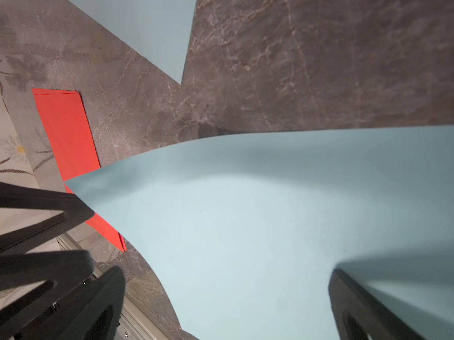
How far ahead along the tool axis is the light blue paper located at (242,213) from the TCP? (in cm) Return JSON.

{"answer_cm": 3}

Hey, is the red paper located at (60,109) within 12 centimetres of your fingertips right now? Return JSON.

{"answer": false}

